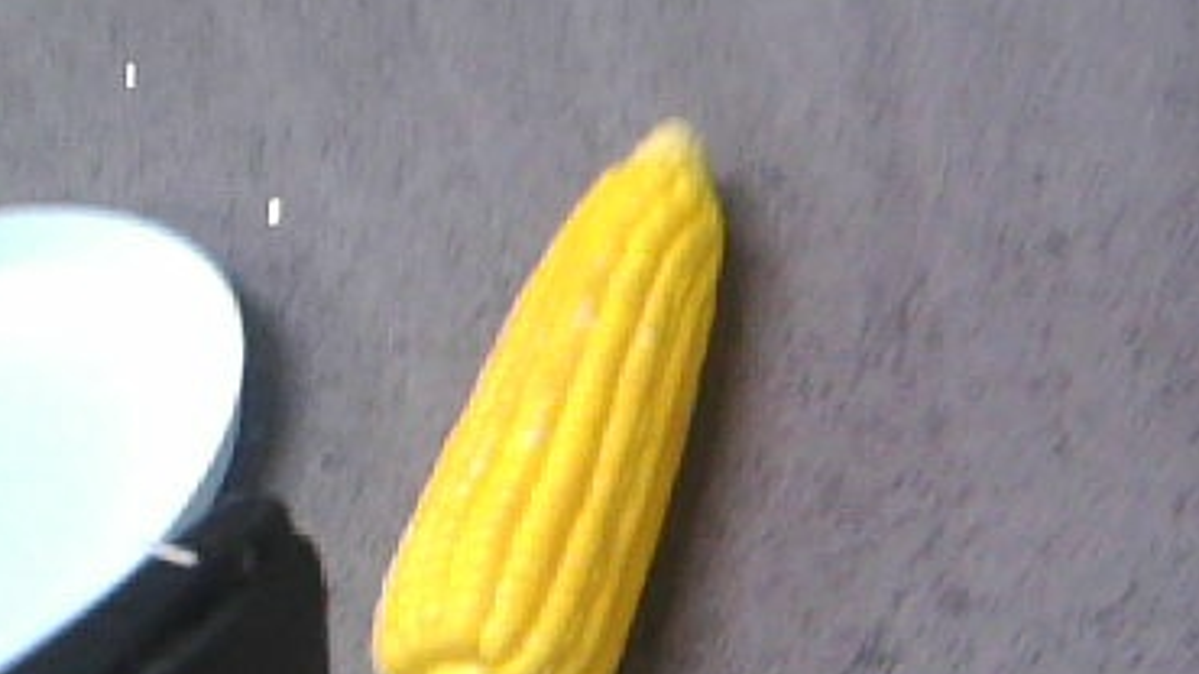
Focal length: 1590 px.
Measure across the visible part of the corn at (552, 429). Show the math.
Physical size ≈ 4.8 cm
Edges: (466, 401), (675, 470)
Size in pixels = sqrt((675 - 466)^2 + (470 - 401)^2) = 220 px
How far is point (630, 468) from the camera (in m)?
0.337
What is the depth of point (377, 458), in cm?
39.7
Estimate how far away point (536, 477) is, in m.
0.322
